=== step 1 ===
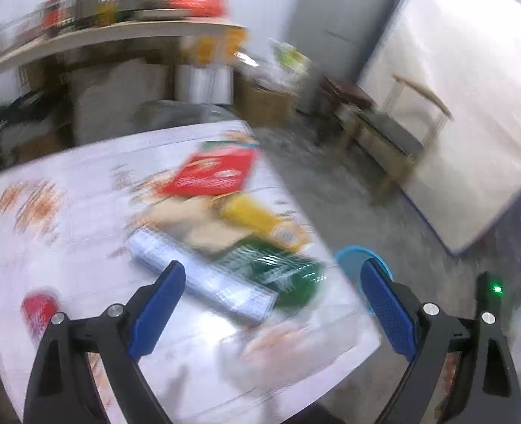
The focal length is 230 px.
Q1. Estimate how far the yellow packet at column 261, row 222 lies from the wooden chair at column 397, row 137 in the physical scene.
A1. Around 112.6 centimeters

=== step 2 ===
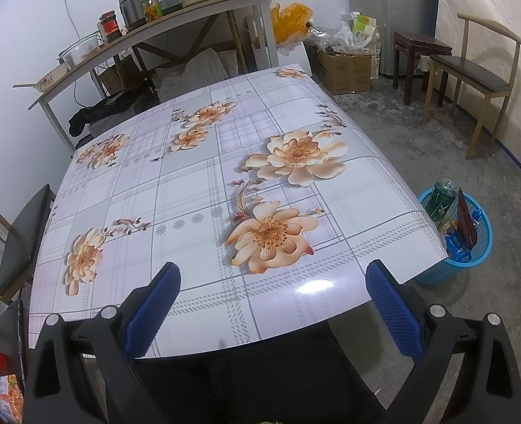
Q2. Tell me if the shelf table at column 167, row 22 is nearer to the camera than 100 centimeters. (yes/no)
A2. Yes

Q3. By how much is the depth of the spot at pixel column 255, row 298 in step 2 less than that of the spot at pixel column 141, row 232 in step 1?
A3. 9.1 centimeters

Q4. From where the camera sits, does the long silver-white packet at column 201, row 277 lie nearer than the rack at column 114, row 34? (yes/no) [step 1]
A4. Yes

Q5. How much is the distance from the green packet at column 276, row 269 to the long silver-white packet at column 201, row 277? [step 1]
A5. Around 9.1 centimeters

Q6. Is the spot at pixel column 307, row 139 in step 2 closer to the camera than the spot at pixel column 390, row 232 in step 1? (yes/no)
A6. Yes

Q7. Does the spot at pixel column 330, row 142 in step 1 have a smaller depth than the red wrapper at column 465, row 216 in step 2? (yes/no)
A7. No

